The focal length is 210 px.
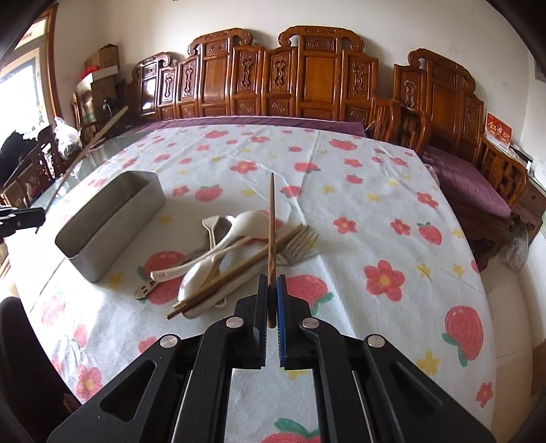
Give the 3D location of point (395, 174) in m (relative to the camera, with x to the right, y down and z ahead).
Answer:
(0.278, -0.124, 0.403)

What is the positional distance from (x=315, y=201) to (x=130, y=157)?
1.967ft

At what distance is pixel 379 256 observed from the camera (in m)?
0.24

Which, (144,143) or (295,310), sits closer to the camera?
(295,310)

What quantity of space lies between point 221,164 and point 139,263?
0.915 ft

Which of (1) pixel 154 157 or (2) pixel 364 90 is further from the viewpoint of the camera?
(2) pixel 364 90

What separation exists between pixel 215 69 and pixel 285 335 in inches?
63.04

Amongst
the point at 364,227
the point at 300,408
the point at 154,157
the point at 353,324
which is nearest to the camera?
the point at 300,408

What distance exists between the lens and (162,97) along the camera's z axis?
130.2cm

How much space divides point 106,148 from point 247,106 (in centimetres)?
89.7

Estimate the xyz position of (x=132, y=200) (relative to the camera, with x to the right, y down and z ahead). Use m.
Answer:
(-0.205, -0.044, 0.259)

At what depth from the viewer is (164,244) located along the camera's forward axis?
267 mm

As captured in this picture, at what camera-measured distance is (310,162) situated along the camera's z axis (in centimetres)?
43.1

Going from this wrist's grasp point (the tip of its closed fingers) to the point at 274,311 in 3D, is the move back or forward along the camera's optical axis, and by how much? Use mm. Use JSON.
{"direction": "back", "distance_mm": 24}

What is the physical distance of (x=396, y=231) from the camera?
27.5 cm

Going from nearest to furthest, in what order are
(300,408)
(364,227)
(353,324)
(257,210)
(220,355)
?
(220,355)
(300,408)
(353,324)
(364,227)
(257,210)

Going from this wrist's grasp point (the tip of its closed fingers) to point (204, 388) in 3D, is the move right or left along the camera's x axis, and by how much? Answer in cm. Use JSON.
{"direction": "left", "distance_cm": 2.1}

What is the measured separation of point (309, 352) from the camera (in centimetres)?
6.8

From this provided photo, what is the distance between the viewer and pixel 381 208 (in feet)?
1.03

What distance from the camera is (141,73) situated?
1.21 m

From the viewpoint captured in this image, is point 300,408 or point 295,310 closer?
point 295,310

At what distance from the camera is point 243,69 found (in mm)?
1070

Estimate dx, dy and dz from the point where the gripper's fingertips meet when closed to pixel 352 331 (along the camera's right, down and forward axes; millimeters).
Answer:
(78, 63, 49)

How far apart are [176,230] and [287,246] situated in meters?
0.16

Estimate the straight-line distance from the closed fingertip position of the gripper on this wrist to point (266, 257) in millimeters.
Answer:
115

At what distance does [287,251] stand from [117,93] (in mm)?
2329

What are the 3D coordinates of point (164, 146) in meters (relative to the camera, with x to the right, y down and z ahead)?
(-0.338, -0.263, 0.564)
